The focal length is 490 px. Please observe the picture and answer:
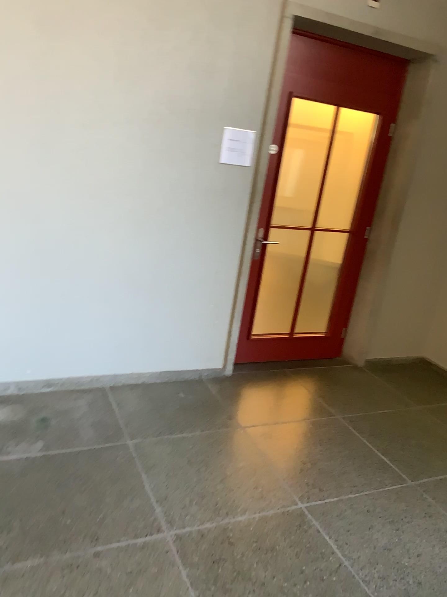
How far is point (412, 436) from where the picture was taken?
3.17 m

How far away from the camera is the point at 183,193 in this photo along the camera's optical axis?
308 centimetres

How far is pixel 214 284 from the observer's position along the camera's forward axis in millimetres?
3389

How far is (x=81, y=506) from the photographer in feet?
7.22

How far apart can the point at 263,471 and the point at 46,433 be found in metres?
1.18

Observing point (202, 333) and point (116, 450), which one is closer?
point (116, 450)

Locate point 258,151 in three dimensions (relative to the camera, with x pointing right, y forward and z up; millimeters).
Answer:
(230, 3180, 901)

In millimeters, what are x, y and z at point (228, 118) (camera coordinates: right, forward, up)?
(34, 3043, 1063)

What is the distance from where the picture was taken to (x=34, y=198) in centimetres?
273

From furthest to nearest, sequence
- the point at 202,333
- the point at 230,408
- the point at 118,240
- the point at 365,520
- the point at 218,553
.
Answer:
1. the point at 202,333
2. the point at 230,408
3. the point at 118,240
4. the point at 365,520
5. the point at 218,553

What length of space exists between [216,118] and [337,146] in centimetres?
105

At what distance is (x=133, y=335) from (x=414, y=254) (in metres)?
2.37

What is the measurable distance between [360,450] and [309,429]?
12.9 inches

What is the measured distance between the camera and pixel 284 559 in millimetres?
2080

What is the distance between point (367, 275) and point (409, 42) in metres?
1.67

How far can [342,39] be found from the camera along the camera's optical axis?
127 inches

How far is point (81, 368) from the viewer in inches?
125

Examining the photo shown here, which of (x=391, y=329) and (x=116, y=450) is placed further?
(x=391, y=329)

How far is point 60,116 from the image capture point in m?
2.65

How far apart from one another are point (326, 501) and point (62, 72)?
2572 millimetres

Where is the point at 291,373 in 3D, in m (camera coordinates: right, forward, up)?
(0.53, 3.86, -0.63)

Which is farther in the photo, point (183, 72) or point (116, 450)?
point (183, 72)

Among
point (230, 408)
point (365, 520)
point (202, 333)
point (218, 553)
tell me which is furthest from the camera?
point (202, 333)
